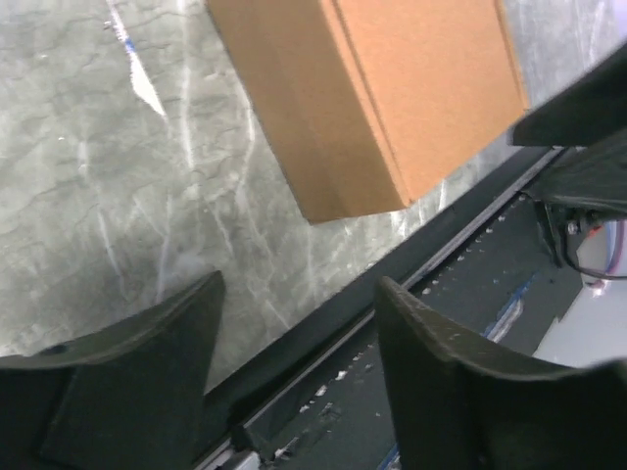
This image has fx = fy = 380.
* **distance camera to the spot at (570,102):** 22 centimeters
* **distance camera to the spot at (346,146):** 14 centimeters
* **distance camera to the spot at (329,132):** 14 centimeters
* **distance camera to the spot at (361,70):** 12 centimeters
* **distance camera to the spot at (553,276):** 33 centimeters
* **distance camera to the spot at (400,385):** 10 centimeters
